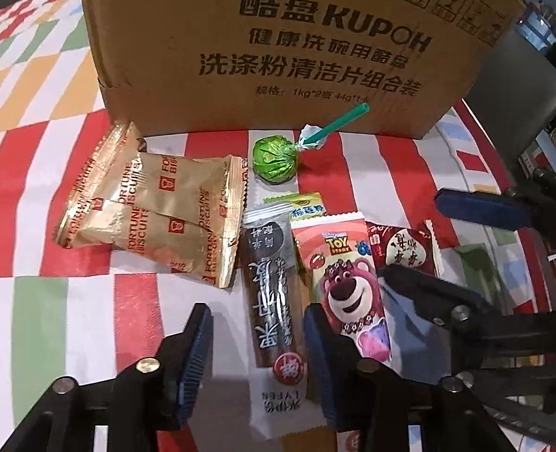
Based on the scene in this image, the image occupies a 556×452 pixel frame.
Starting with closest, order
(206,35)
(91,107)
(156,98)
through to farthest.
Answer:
(206,35) → (156,98) → (91,107)

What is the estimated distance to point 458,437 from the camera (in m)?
0.05

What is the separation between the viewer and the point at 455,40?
0.12 m

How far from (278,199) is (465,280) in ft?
0.46

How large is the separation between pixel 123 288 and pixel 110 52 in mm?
111

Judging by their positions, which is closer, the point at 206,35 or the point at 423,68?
the point at 206,35

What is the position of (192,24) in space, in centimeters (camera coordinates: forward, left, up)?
(10.0, 3.5, 8.7)

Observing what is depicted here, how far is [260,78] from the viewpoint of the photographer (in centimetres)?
13.8

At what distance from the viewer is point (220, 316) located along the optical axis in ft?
0.42

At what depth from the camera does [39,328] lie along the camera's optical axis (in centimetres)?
10.0

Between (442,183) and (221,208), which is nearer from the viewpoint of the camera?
(221,208)

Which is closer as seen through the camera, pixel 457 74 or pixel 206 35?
pixel 206 35

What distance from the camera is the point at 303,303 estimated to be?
0.12m

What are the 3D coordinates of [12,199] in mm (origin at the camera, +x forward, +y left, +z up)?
(123, 161, 18)

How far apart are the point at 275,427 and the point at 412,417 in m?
0.07

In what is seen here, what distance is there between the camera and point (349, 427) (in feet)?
0.21

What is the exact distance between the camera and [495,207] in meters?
0.12

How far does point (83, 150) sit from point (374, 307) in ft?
0.61

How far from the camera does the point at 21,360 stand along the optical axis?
9.0 centimetres

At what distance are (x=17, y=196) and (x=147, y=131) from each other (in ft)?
0.31

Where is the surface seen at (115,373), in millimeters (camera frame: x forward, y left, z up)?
(103, 71, -66)

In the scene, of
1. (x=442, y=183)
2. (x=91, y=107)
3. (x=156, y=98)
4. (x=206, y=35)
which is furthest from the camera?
(x=442, y=183)

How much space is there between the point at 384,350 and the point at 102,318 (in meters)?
0.13
